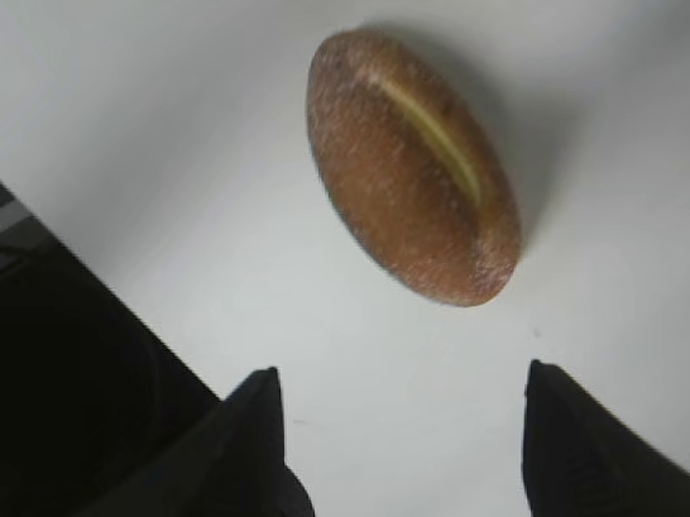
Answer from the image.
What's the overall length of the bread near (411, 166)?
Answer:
11.3 centimetres
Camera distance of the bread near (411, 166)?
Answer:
20.7 centimetres
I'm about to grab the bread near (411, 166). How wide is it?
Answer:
5.9 centimetres
